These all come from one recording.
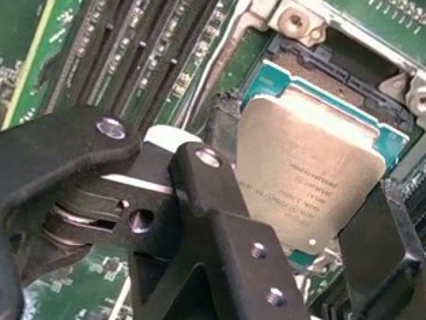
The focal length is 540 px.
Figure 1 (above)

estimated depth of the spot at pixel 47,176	8.6cm.
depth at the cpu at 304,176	14.6cm.
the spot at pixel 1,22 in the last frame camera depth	16.6cm.
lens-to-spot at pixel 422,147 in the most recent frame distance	17.2cm.
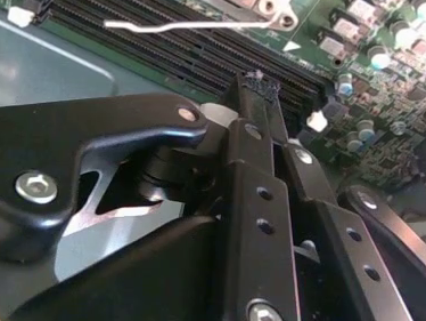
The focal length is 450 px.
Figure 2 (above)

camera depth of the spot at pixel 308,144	24.7cm.
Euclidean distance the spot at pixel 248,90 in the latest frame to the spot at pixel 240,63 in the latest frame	7.0cm.
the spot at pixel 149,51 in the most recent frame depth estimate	21.6cm.
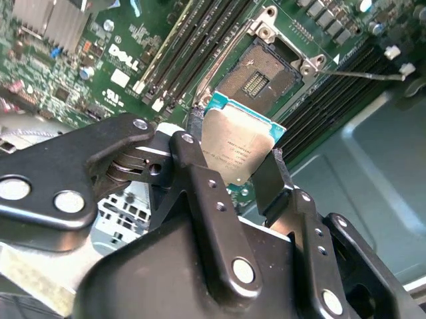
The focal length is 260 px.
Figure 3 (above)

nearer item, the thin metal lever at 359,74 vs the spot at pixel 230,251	The spot at pixel 230,251.
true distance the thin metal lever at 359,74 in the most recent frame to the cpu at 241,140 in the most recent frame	14.1cm.
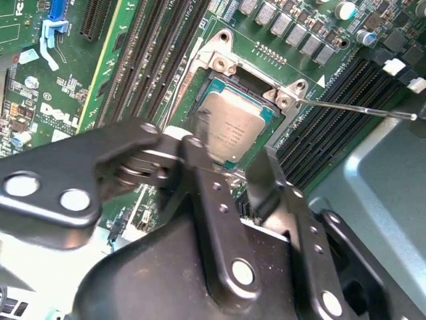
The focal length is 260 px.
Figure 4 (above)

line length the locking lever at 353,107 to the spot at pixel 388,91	6.0cm.
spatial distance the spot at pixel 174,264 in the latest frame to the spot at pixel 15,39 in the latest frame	12.8cm.
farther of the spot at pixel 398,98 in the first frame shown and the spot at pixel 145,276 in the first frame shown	The spot at pixel 398,98 in the first frame shown.
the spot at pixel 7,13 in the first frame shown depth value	16.5cm.
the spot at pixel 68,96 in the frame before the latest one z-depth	23.7cm.
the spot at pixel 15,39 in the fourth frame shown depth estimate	12.0cm.
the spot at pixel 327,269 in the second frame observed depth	8.7cm.
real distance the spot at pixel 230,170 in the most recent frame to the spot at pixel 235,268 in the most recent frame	13.5cm.
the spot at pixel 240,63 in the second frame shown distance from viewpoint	21.5cm.
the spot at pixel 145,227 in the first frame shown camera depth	10.7cm.
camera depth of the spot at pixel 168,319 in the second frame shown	6.7cm.
